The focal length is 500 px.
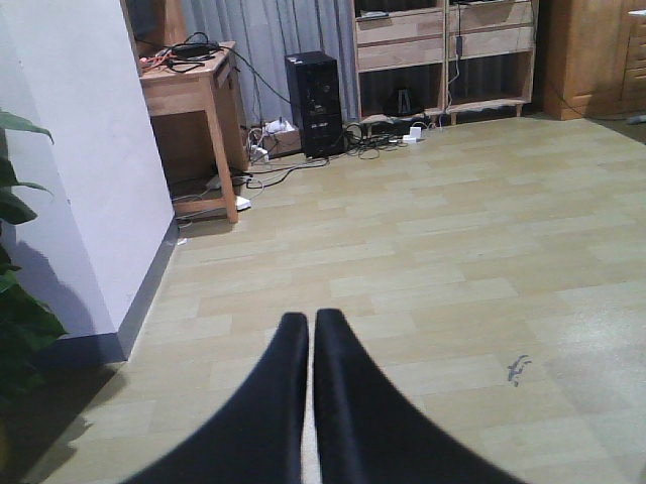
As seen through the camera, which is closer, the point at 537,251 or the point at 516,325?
the point at 516,325

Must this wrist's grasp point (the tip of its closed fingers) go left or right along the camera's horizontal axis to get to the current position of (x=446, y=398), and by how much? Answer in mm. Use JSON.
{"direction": "right", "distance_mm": 342}

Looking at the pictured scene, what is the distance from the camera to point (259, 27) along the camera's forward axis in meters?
3.526

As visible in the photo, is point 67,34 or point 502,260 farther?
point 502,260

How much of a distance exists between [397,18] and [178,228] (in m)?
1.904

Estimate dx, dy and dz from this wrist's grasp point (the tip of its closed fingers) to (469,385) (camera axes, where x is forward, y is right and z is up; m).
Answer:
(1.187, 0.410, -0.400)

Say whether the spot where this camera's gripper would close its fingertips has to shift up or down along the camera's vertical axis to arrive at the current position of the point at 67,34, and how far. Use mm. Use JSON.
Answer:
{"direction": "up", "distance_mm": 564}

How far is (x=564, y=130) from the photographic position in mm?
3124

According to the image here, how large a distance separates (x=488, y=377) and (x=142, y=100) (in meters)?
1.664

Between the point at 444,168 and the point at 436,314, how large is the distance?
1348 mm

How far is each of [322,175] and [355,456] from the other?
283.0 centimetres

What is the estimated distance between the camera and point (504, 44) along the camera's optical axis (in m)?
3.240

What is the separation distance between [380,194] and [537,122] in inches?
58.73

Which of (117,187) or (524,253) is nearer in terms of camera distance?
(117,187)

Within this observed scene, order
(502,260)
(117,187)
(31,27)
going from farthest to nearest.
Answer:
(502,260)
(117,187)
(31,27)

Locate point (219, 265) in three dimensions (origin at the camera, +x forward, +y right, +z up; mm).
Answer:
(2042, -377, -185)

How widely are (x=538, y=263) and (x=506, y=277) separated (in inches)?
6.13

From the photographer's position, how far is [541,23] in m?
3.332

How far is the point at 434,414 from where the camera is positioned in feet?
4.056

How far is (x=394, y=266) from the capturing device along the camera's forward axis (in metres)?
1.889

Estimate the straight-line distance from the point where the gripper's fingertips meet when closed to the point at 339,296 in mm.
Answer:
1642

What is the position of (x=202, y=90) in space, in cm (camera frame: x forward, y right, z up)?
(214.8, -46.9, 56.0)

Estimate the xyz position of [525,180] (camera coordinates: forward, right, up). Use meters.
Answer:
(2.493, 1.059, 0.197)

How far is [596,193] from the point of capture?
2.268 meters

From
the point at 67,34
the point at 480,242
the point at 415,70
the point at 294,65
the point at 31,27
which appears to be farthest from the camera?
the point at 415,70

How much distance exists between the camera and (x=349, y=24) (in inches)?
136.47

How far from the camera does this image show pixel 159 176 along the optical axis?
2.173 metres
